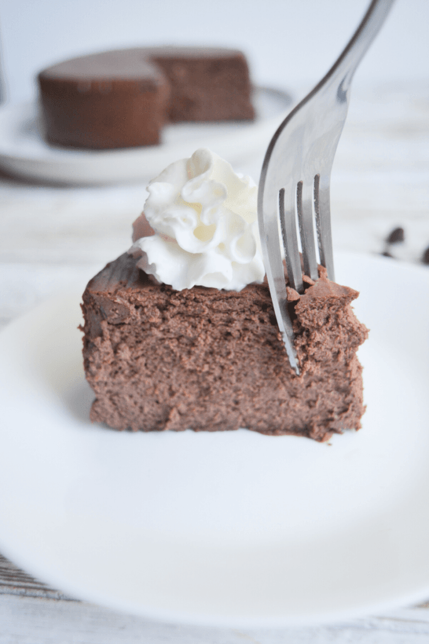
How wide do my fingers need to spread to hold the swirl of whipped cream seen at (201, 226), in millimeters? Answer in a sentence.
The swirl of whipped cream seen at (201, 226) measures 34 millimeters across.
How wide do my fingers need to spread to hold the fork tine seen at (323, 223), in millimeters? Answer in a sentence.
The fork tine seen at (323, 223) measures 4 millimeters across.
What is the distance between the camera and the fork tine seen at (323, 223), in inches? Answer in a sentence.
Relative to the camera, the fork tine seen at (323, 223) sits at a depth of 8.5 inches.
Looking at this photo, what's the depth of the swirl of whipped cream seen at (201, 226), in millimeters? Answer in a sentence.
The estimated depth of the swirl of whipped cream seen at (201, 226) from the camera is 213 millimeters.
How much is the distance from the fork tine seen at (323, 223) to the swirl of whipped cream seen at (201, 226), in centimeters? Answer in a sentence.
The estimated distance from the swirl of whipped cream seen at (201, 226) to the fork tine seen at (323, 223) is 3.2 centimeters.
